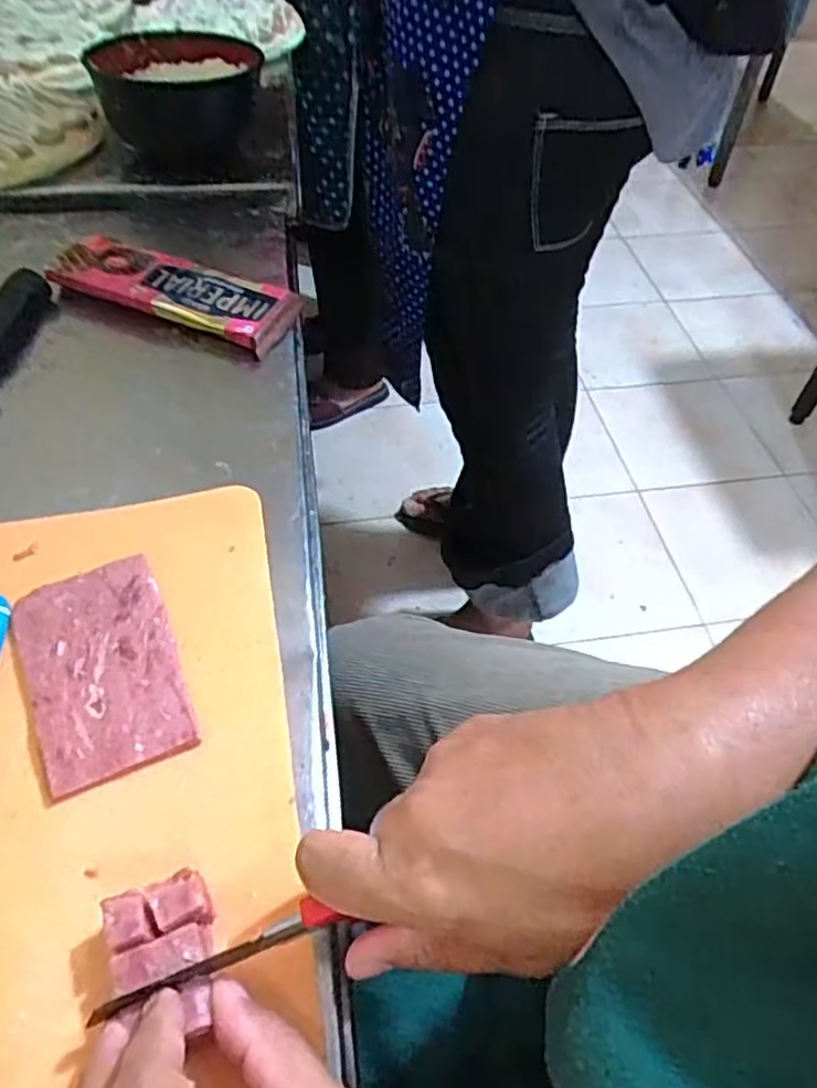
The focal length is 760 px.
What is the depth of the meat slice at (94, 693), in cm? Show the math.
Edge pixels: (71, 577), (122, 776)
Real size: about 9.3 cm
Size in the image = sqrt((122 - 71)^2 + (776 - 577)^2) = 205 px
Distance from the camera = focal length * real size / size in the image = 760 * 9.3 / 205 = 34.5 cm
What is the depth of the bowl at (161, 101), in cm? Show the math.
Edge pixels: (80, 61), (264, 61)
Real size: about 15.8 cm
Size in the image = 264 - 80 = 184 px
Distance from the camera = focal length * real size / size in the image = 760 * 15.8 / 184 = 65.3 cm
